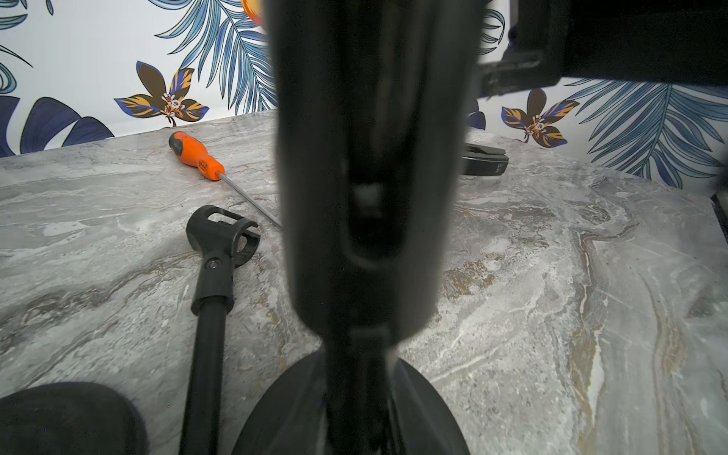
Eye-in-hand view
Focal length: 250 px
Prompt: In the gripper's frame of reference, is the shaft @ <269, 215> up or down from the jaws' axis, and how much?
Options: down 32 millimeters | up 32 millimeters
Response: down 32 millimeters

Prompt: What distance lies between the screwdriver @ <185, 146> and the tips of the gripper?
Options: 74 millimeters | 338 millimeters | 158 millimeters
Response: 338 millimeters

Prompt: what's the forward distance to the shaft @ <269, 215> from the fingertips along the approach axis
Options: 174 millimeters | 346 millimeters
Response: 174 millimeters

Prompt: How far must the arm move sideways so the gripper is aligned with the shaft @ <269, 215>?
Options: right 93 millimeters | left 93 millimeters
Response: left 93 millimeters

